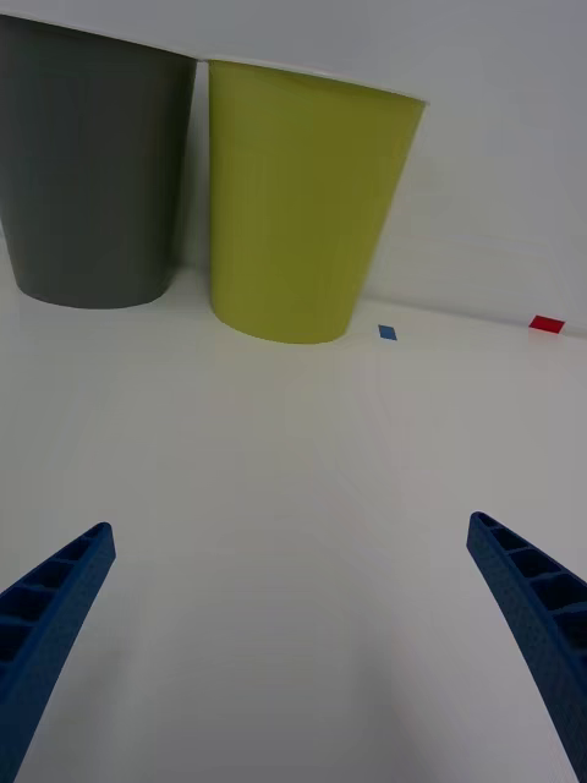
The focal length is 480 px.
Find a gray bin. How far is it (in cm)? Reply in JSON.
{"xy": [92, 171], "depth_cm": 40.4}
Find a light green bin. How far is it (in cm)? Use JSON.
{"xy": [307, 202], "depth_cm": 41.0}
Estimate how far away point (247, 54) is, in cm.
50.0
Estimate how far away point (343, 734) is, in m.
0.19
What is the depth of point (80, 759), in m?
0.17
